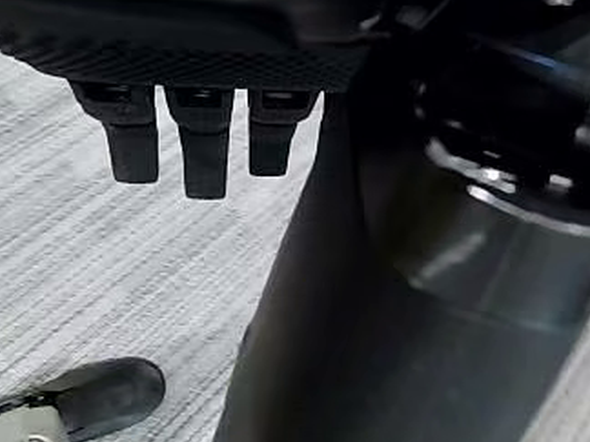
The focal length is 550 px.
Depth check: which is nearer the camera, the surface at (x=51, y=190) or the surface at (x=122, y=19)?
Answer:
surface at (x=122, y=19)
Does the surface at (x=359, y=182) or the surface at (x=197, y=108) sit farther from the camera?
Answer:
surface at (x=197, y=108)
If you stretched a string from the surface at (x=359, y=182) straight to the surface at (x=197, y=108), how long would it be? Give it in cm. A rough figure will do. Just the number.
Answer:
7
Guess how far the surface at (x=317, y=251) is from the lens. Give it in cm. A rough figure will do. Just the number.
Answer:
8
How far is the surface at (x=144, y=82) from where the picture was taken? Give it in cm. A rough figure will do. Just the number.
Answer:
9
What is the distance between the surface at (x=317, y=251) and the surface at (x=51, y=190), measured point to point? Give it in cm. A rough figure will do. Just the number.
Answer:
64
Depth reading at the surface at (x=250, y=388)? Give it in cm. A rough figure will do. Just the number.
Answer:
9
